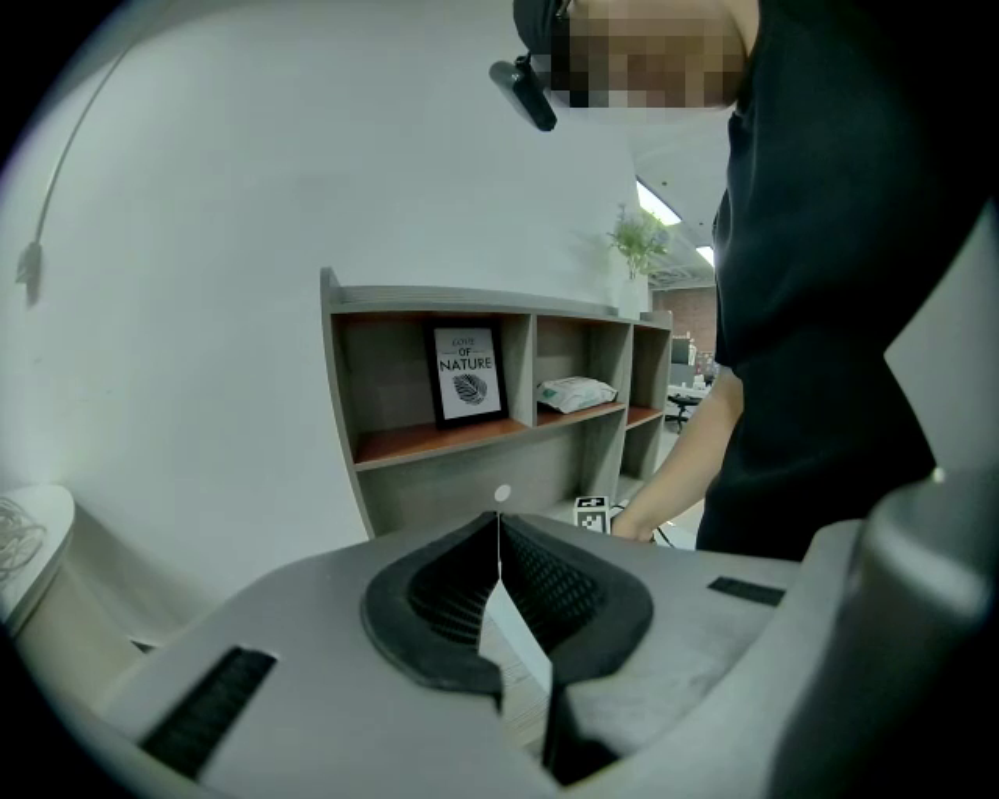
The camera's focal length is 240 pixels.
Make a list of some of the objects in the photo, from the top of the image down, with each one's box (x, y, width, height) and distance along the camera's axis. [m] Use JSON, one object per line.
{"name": "green potted plant", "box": [607, 206, 61, 112], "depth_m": 0.493}
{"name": "gray wooden shelf", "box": [322, 270, 349, 267], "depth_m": 0.458}
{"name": "black framed picture", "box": [425, 318, 84, 111], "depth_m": 0.455}
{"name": "white plastic package", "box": [535, 376, 82, 38], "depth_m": 0.517}

